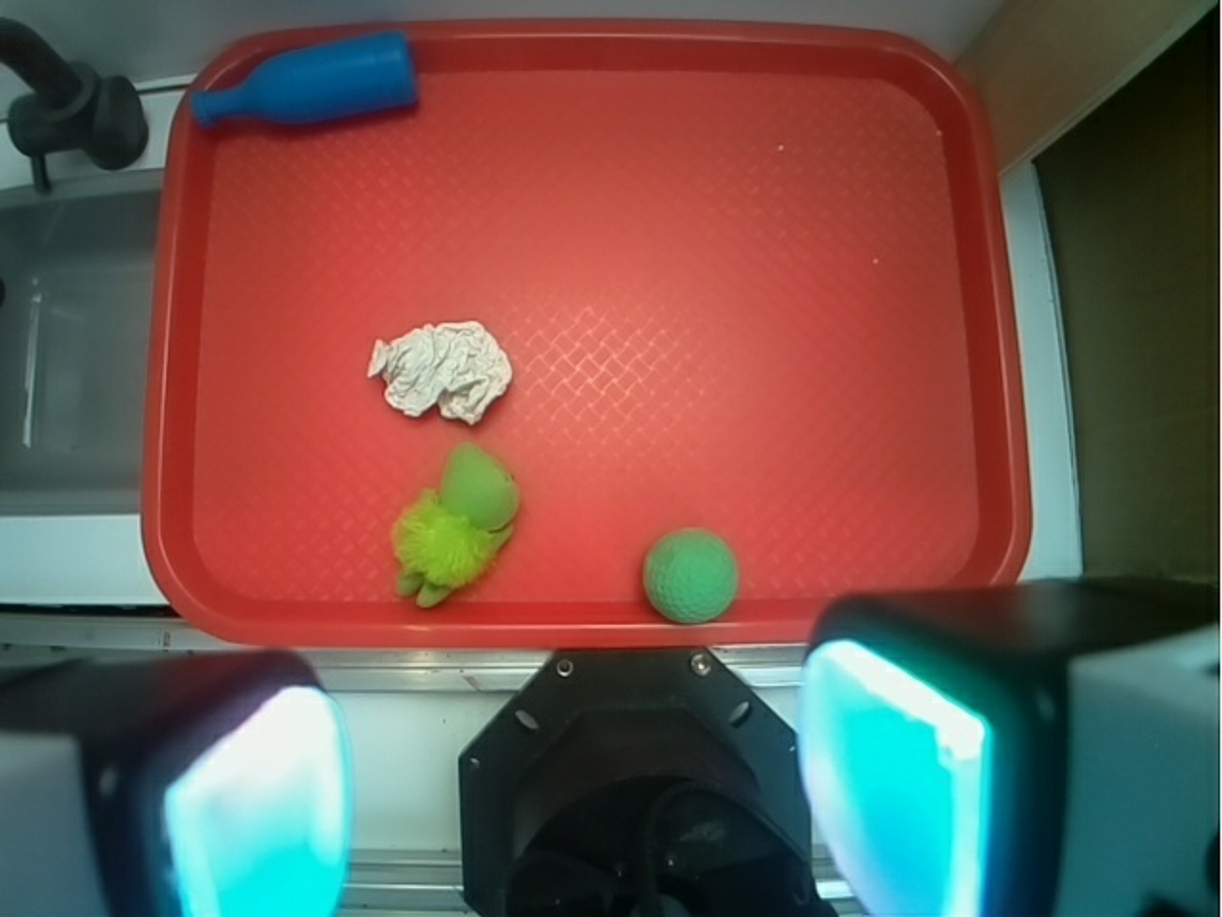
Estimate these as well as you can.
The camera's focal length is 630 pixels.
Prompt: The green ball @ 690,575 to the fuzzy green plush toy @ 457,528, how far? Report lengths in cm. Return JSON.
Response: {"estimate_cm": 10.1}

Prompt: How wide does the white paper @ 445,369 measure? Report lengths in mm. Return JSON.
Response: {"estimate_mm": 42}

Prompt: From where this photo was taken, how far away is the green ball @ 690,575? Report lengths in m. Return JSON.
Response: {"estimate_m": 0.268}

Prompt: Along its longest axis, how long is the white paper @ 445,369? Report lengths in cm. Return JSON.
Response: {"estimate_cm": 6.9}

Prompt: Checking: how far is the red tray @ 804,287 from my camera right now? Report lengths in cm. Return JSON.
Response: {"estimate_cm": 30.8}

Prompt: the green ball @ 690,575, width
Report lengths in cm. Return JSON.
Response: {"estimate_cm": 4.1}

